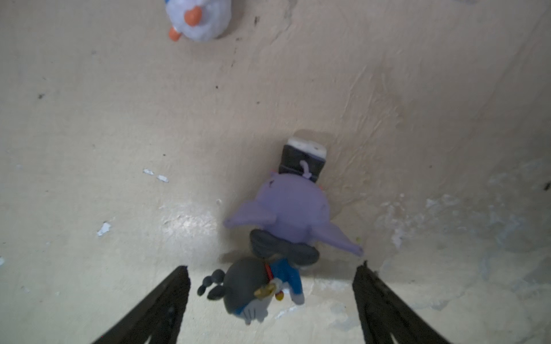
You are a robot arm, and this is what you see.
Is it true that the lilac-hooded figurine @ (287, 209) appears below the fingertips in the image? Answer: no
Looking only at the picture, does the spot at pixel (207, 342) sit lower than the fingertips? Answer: yes
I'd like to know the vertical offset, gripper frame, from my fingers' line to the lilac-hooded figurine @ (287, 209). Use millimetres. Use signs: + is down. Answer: -36
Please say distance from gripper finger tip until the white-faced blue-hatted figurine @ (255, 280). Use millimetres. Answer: 11
